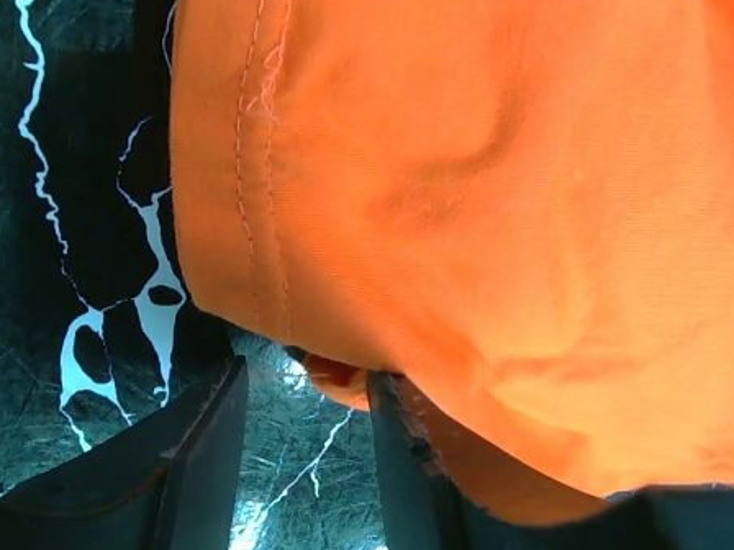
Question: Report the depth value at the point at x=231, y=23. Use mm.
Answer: The depth is 100 millimeters.

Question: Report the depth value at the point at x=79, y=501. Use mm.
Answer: The depth is 67 millimeters.

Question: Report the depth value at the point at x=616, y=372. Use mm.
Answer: The depth is 181 millimeters.

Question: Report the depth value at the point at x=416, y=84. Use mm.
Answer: The depth is 128 millimeters.

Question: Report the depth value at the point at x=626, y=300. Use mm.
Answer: The depth is 167 millimeters.

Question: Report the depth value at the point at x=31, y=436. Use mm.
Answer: The depth is 130 millimeters.

